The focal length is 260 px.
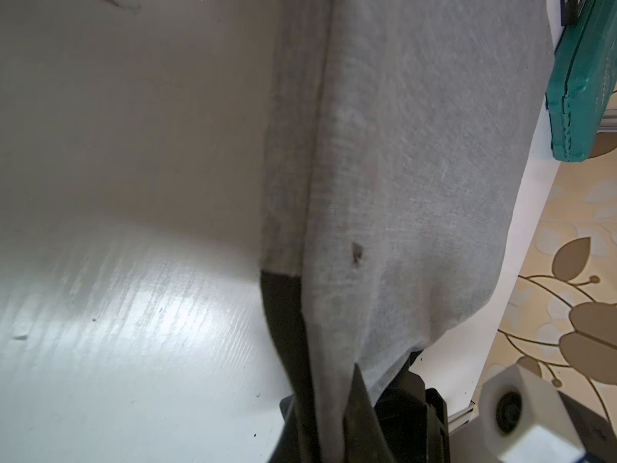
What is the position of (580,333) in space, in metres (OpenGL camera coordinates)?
(0.596, -0.209, -0.512)

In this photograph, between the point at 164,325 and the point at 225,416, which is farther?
the point at 225,416

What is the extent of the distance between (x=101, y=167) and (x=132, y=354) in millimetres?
80

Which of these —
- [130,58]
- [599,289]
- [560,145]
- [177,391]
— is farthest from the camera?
[599,289]

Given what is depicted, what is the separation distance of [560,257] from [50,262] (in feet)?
2.76

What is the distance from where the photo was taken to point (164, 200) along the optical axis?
0.392ft

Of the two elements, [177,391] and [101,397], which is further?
[177,391]

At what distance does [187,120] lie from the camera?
0.12 meters

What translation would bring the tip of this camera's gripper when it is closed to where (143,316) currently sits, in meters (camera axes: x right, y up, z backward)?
(-0.085, 0.013, -0.032)

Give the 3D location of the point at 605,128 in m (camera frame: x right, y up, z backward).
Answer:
(0.721, 0.234, -0.558)

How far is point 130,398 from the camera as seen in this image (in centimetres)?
13.3

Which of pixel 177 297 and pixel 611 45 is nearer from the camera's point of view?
pixel 177 297

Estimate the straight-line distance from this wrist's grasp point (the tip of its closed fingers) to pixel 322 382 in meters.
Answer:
0.02

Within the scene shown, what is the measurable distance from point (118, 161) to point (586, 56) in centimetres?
55.5

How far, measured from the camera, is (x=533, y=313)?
0.58 metres

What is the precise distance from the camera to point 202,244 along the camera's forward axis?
0.440 ft

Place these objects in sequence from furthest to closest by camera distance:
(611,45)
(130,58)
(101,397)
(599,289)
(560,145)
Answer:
1. (599,289)
2. (560,145)
3. (611,45)
4. (101,397)
5. (130,58)

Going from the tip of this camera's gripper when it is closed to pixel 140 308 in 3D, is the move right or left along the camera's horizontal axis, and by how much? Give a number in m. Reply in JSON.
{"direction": "left", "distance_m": 0.085}

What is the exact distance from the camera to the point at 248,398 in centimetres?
17.6

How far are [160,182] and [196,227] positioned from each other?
0.02 metres

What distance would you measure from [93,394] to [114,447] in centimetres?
3.3

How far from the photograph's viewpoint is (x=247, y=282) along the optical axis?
0.15 metres

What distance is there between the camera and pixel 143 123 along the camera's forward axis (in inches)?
4.27

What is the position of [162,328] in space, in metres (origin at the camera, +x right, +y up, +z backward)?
(-0.070, -0.044, -0.134)

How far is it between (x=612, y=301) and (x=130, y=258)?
2.694 feet

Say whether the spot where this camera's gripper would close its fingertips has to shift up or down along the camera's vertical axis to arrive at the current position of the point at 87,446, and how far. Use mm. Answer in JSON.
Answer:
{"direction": "down", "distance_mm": 42}

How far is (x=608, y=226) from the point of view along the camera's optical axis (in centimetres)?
52.1
